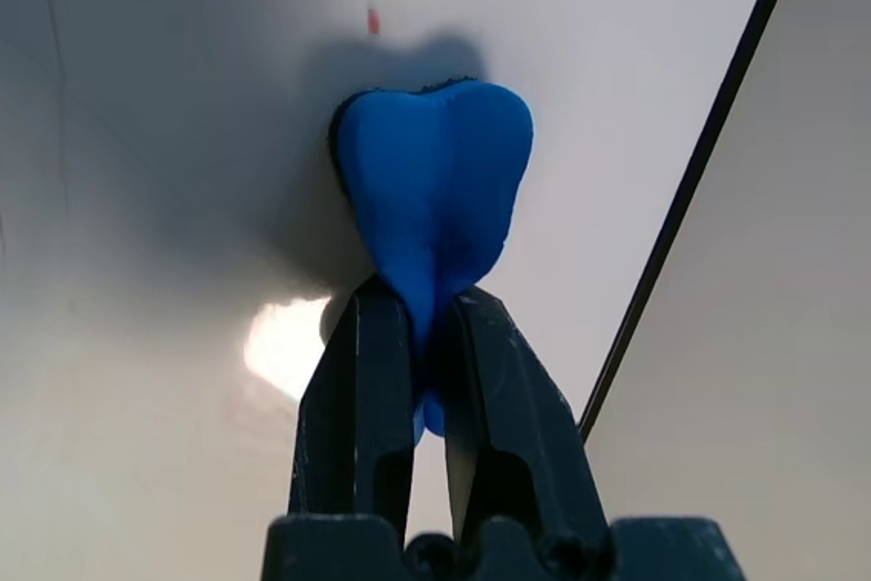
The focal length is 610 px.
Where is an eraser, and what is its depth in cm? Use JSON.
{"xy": [433, 184], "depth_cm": 11.0}
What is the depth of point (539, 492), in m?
0.076
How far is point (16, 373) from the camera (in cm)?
11.7
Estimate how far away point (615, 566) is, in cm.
6.3
